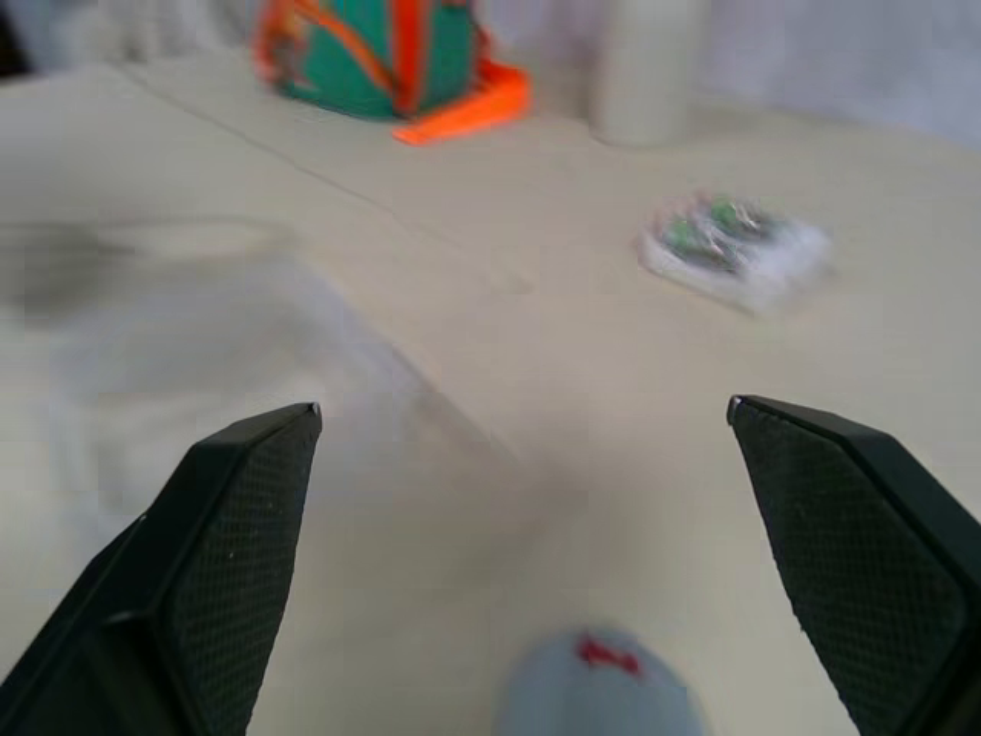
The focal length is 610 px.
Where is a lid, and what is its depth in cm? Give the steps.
Pixel: (598, 698)
Edge pixels: (508, 681), (682, 681)
Size in the image = 682 - 508 = 174 px
True size ≈ 4.6 cm
Depth = focal length * true size / size in the image = 610 * 4.6 / 174 = 16.1 cm
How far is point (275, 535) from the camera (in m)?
0.081
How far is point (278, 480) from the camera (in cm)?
8.3
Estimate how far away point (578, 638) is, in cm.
17.2
